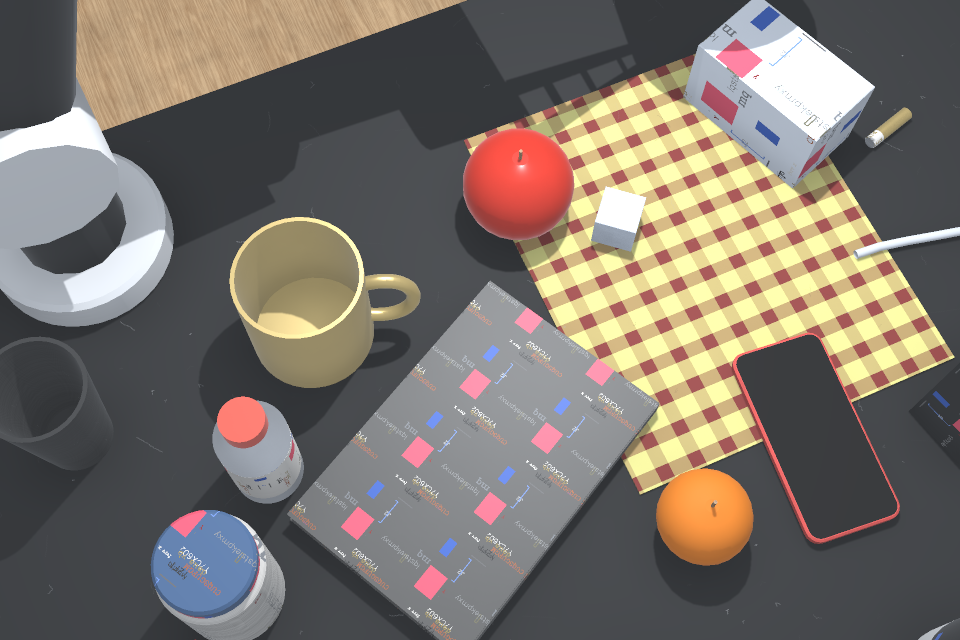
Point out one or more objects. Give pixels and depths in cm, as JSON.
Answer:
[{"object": "jar", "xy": [217, 576], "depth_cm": 72.8}, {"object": "box", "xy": [776, 90], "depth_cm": 90.6}]

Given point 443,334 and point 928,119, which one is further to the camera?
point 928,119

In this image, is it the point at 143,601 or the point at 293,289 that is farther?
the point at 293,289

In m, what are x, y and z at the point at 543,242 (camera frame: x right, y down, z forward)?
(0.049, -0.060, 0.937)

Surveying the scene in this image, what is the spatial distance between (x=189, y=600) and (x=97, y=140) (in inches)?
11.32

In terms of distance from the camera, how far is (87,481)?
33.95 inches

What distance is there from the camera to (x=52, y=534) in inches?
33.37

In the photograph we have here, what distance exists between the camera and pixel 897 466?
34.32 inches

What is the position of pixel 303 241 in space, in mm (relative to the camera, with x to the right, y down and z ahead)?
(-125, -56, 864)

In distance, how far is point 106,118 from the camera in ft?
5.969

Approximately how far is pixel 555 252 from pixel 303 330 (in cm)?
20.0

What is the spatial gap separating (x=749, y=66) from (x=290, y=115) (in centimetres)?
36.2

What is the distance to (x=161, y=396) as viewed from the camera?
0.887 meters

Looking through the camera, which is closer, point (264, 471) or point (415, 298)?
point (264, 471)

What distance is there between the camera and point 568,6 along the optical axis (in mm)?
1024

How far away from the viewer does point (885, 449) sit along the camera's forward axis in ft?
2.876

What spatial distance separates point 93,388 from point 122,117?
1.109 metres

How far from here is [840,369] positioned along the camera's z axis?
2.947 feet
